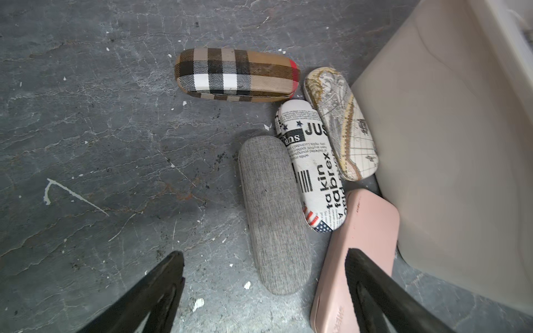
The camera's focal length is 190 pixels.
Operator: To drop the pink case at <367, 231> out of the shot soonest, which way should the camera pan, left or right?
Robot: Left.
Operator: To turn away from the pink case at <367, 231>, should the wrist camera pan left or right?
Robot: Left.
